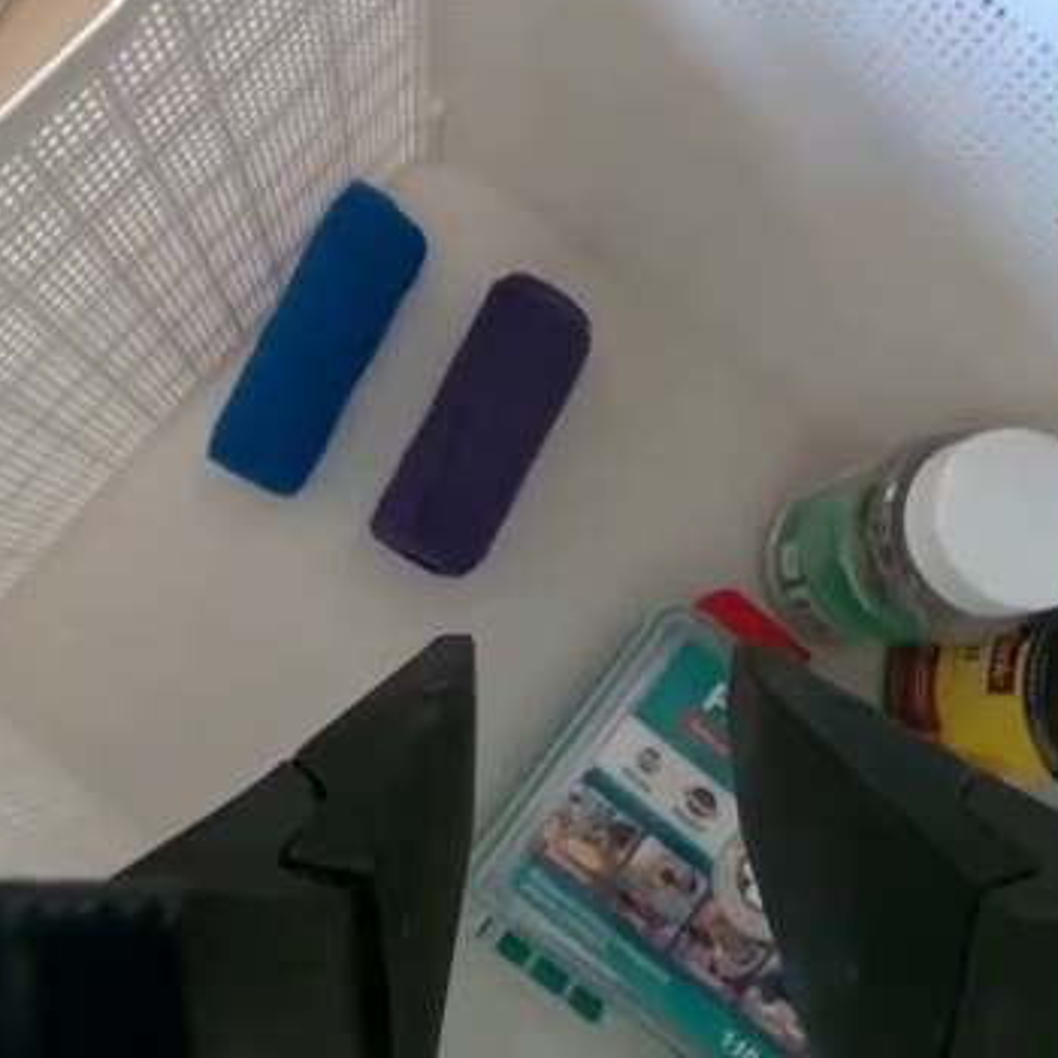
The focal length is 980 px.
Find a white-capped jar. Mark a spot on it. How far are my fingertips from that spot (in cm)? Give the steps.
Where the fingertips would meet: at (617, 693), depth ≈ 11.0 cm
White-capped jar: at (953, 542), depth ≈ 25.3 cm
Ahead = object depth - fingertip depth = 25.3 - 11.0 = 14.3 cm
Right of the fingertips ≈ 10.1 cm
Down from the fingertips ≈ -1.4 cm
Distance = sqrt(ahead^2 + right^2 + down^2) = sqrt(14.3^2 + 10.1^2 + (-1.4)^2) = 17.6 cm
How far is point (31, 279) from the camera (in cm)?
23.7
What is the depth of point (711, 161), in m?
0.27
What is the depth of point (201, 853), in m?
0.06
